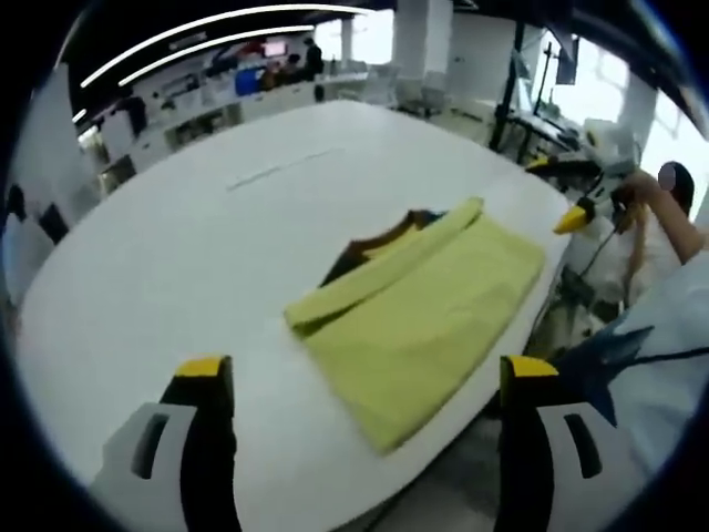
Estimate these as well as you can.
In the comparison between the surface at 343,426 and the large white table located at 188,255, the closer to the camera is the surface at 343,426.
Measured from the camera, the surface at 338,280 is 10.5 inches away.
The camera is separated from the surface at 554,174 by 11.0 inches.
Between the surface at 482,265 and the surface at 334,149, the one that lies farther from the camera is the surface at 334,149.
